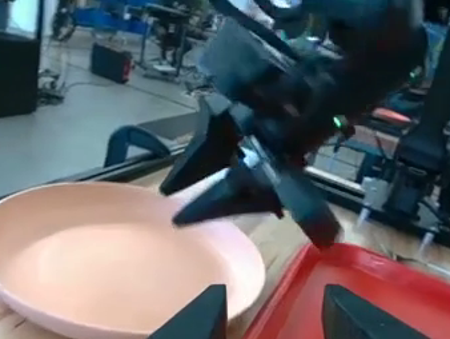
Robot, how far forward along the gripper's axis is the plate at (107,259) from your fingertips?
287mm
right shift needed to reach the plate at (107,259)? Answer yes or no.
no
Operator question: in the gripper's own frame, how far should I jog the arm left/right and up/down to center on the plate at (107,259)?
left: 141mm, down: 114mm
